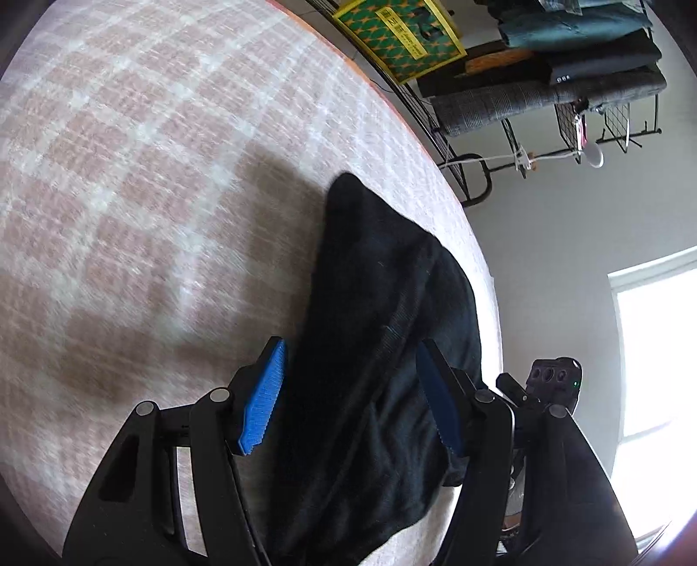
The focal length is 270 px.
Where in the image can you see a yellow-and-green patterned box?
(396, 34)

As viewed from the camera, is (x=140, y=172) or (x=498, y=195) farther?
(x=498, y=195)

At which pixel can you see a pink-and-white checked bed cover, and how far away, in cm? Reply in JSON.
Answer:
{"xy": [152, 183], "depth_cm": 9.6}

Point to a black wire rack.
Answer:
(567, 125)

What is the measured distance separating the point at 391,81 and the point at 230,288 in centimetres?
86.2

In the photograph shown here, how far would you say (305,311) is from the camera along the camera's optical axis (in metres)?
0.15

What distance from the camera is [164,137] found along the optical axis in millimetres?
100

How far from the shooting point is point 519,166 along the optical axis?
85.6 cm

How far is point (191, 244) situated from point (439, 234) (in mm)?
321

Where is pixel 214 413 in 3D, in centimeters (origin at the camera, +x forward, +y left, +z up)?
(6.4, 3.9, -4.0)

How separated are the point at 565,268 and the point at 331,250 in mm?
1377

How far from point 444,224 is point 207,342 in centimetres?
37.0

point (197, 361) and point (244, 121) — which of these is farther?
point (244, 121)

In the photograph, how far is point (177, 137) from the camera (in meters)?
0.11

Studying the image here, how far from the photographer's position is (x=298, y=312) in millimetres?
147

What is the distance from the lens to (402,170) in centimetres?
30.7

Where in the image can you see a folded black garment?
(384, 348)

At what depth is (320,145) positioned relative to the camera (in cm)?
18.9

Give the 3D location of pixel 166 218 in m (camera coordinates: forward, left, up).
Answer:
(0.100, 0.084, 0.027)

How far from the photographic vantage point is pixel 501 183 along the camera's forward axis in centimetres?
139.4

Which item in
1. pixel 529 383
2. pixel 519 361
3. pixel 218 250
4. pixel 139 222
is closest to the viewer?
pixel 139 222
